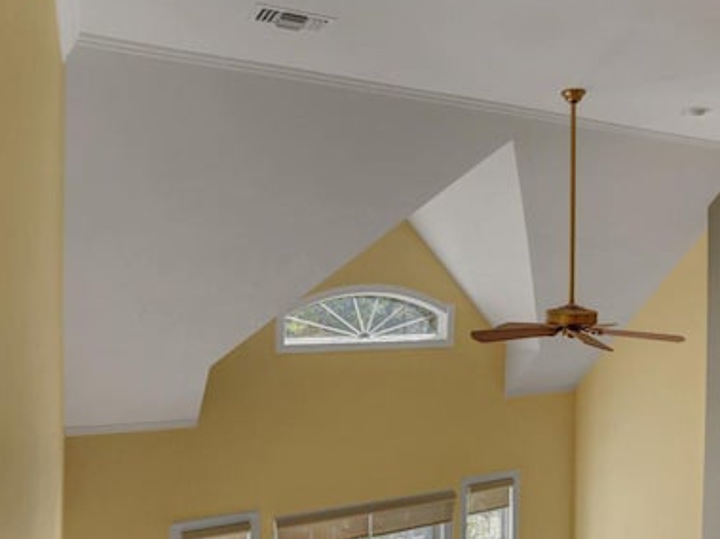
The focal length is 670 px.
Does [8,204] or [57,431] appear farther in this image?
[57,431]

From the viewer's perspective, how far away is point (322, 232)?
3.64 meters

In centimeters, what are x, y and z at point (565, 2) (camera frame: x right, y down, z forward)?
(69, -90, 219)

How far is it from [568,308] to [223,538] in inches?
138

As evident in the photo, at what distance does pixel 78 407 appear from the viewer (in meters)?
4.48

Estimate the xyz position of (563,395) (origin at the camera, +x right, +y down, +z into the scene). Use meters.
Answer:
(2.02, 1.25, 6.52)

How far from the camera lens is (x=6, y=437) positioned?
1.40 metres

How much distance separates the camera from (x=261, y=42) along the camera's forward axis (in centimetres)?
267

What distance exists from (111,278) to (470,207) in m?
2.27

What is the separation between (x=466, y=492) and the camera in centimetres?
600

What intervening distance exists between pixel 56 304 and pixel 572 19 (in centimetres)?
237

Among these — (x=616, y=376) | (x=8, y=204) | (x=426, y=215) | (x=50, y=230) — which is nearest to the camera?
(x=8, y=204)

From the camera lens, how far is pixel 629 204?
4.44 metres

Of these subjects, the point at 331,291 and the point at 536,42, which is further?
the point at 331,291

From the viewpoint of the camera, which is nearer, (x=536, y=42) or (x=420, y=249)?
(x=536, y=42)

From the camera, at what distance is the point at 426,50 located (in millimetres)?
2687

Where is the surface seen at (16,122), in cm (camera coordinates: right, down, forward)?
(-66, -28, 135)

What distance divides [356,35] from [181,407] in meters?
3.15

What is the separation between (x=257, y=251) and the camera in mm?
3648

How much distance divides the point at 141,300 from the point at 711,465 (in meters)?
4.26

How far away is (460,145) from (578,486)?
14.6 feet

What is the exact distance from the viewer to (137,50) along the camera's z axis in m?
2.76

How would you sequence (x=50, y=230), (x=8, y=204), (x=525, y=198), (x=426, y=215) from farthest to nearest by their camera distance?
(x=426, y=215) > (x=525, y=198) > (x=50, y=230) > (x=8, y=204)
